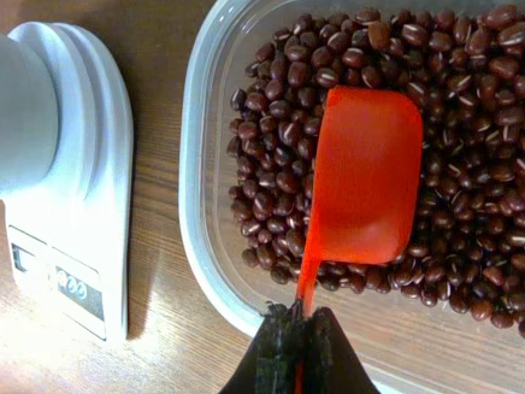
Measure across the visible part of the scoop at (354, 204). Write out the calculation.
Real size ≈ 2.8 cm
Opposite edges: (313, 199), (413, 213)
Apparent size = √((413 − 313)² + (213 − 199)²) = 101 px
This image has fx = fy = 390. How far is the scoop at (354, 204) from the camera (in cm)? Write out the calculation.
Distance from the camera = focal length × real size / apparent size = 390 × 2.8 / 101 = 10.8 cm
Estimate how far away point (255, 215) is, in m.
0.140
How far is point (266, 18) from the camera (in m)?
0.124
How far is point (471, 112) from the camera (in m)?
0.112
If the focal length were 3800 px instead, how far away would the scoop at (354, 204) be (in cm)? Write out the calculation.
Distance from the camera = focal length × real size / apparent size = 3800 × 2.8 / 101 = 105.3 cm
